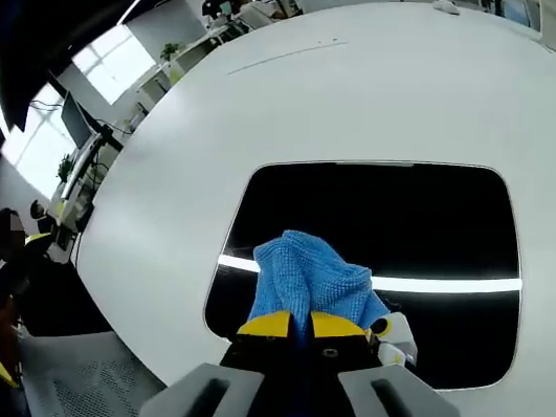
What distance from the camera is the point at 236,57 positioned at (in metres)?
0.58

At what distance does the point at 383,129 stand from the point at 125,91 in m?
5.24

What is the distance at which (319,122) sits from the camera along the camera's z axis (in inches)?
8.95

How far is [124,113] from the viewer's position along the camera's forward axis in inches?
137.25

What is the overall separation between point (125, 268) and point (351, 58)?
0.48 metres

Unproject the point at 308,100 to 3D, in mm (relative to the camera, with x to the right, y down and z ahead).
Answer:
(38, -141, 260)

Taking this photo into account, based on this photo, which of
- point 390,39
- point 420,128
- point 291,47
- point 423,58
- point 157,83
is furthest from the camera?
point 157,83

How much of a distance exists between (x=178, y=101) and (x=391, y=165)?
635mm

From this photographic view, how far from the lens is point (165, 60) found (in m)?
2.99

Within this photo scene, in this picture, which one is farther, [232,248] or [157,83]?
[157,83]

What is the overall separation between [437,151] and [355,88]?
141 mm

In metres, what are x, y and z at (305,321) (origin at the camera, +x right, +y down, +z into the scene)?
(0.013, 0.054, 0.096)

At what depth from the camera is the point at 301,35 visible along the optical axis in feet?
1.55

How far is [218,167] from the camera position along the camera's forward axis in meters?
0.26

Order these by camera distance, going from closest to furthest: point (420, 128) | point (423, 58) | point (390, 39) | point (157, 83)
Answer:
1. point (420, 128)
2. point (423, 58)
3. point (390, 39)
4. point (157, 83)

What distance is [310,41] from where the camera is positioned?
1.336 feet

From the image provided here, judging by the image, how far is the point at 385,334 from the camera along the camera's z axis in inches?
3.62

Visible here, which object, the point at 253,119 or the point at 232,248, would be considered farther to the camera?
the point at 253,119

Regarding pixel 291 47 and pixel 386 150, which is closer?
pixel 386 150

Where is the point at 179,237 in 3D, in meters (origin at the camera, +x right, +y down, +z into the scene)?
(-0.110, 0.032, 0.228)

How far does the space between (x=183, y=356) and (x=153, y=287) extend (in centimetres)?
9.1

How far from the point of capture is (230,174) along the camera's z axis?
9.56 inches

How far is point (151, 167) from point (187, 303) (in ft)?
1.01
